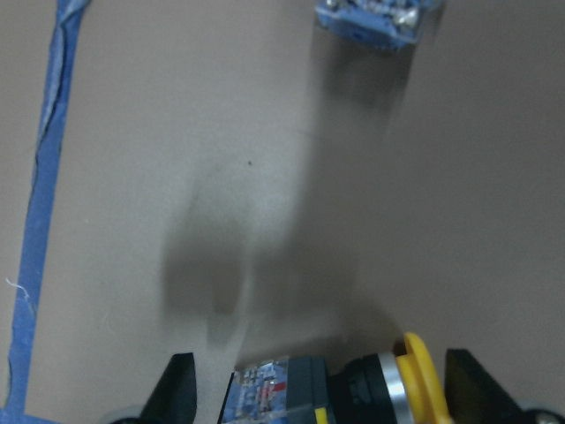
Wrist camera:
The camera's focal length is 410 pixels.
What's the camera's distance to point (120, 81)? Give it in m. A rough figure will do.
About 0.15 meters.
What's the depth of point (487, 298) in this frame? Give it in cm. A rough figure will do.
About 17 centimeters.
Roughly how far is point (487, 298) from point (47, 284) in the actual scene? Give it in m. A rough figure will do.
About 0.18 meters.
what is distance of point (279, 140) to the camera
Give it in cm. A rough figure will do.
About 16 centimeters.
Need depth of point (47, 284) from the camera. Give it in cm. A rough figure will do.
About 17 centimeters.
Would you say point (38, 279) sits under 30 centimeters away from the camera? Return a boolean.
True
